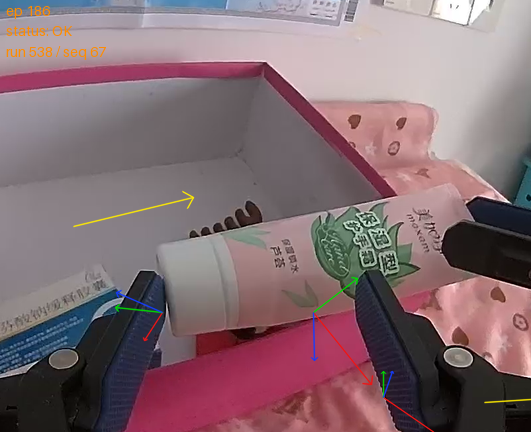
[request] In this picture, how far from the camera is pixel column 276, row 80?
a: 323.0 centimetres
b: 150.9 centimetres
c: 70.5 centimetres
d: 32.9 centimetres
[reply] d
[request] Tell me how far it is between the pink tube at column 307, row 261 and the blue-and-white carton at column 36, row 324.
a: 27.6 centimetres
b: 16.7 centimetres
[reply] b
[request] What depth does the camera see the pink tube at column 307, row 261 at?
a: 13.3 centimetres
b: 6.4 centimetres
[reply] a
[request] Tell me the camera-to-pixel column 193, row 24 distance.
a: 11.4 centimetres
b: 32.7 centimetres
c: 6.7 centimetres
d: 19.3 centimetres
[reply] b
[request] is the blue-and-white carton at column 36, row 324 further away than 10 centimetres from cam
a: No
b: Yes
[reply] b
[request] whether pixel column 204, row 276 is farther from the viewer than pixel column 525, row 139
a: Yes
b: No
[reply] b
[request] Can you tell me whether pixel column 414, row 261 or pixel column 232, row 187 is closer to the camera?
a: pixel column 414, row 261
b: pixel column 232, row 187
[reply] a
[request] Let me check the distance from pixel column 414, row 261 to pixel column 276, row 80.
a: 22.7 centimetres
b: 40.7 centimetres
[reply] a
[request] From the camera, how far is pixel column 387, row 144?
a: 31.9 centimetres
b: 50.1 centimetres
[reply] b
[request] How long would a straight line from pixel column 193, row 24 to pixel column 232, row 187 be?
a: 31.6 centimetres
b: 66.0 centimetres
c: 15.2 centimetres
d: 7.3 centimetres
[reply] c
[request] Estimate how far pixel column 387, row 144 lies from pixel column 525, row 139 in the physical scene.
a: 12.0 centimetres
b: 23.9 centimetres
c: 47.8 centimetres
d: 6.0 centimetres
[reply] c
